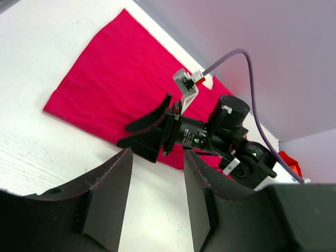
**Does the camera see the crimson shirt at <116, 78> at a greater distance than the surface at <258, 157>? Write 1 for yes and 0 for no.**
1

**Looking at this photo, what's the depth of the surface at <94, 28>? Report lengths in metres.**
0.514 m or so.

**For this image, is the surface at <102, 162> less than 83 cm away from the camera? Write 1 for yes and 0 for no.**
1

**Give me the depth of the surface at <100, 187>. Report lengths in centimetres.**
8.0 cm from the camera.

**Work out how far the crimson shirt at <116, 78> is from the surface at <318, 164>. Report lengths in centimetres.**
I get 94.4 cm.

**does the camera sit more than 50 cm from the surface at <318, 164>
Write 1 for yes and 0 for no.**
1

